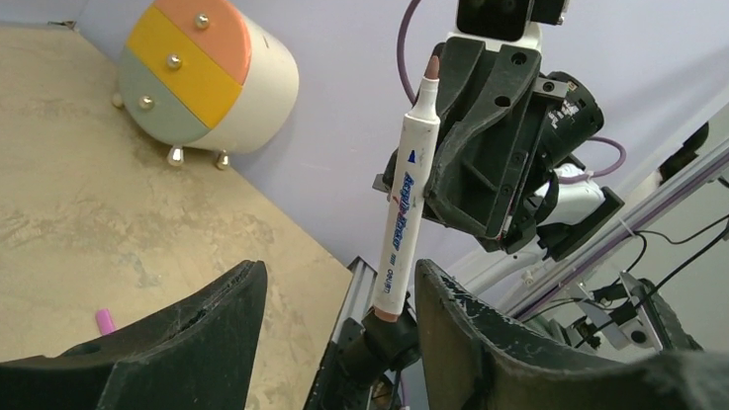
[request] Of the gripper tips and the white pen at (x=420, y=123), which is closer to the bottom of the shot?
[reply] The gripper tips.
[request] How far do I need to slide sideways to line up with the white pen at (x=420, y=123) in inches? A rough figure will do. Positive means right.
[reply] +1
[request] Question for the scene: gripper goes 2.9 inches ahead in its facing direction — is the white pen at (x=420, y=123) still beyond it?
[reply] No.
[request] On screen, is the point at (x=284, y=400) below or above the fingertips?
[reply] Below.
